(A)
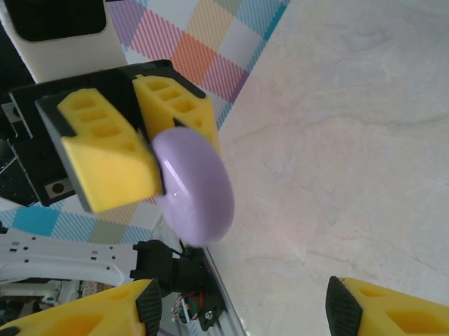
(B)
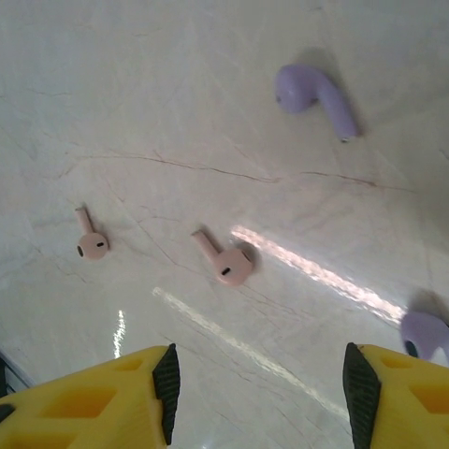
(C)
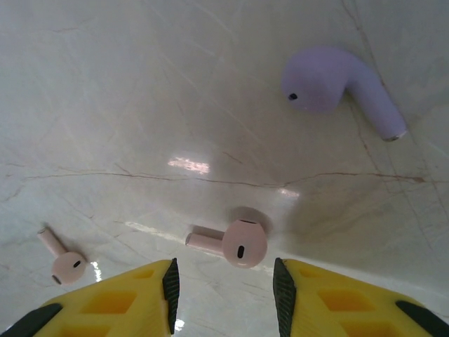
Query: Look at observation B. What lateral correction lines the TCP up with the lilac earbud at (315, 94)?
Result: 1.8 cm right
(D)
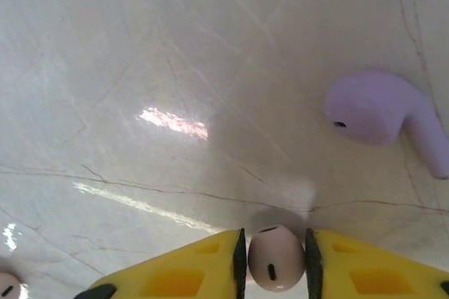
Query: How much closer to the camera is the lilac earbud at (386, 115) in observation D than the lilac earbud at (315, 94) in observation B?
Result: 5.4 cm
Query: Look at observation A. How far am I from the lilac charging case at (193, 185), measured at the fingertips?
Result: 3.9 cm
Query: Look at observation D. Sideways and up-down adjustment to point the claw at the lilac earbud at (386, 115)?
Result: 2.1 cm right and 4.5 cm up
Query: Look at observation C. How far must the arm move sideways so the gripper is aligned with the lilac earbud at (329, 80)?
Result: 2.3 cm right
